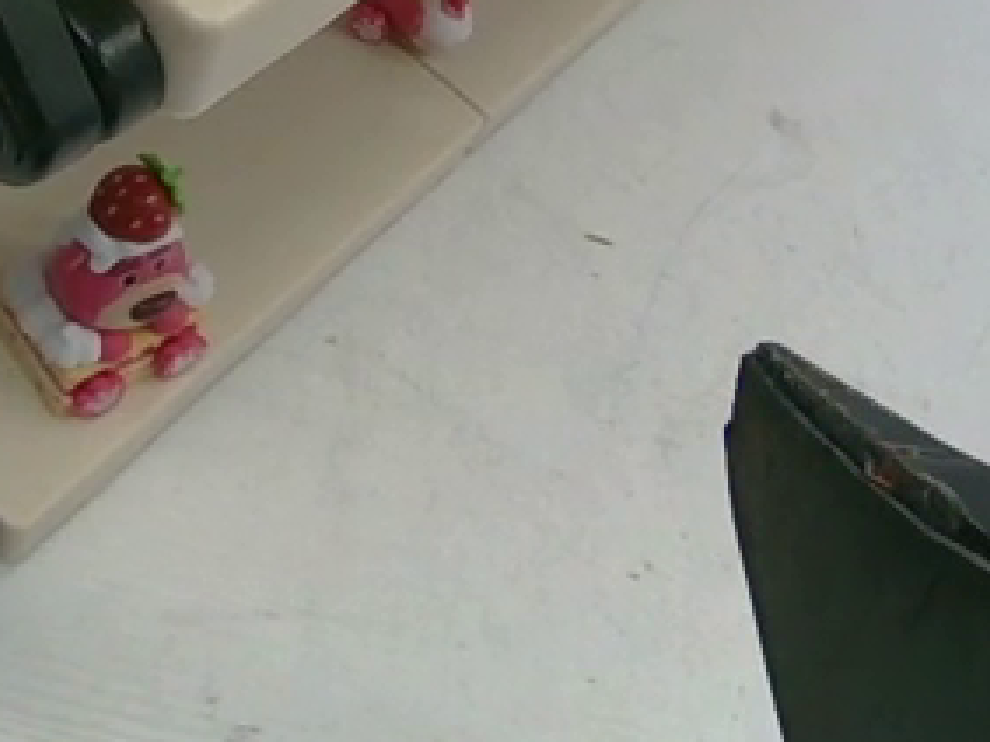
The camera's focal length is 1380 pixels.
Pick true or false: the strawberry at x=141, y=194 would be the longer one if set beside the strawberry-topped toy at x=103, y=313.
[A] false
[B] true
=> A
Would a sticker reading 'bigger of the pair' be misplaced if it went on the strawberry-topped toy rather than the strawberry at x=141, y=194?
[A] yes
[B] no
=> B
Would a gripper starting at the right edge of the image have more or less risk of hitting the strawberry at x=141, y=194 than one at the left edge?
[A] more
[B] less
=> B
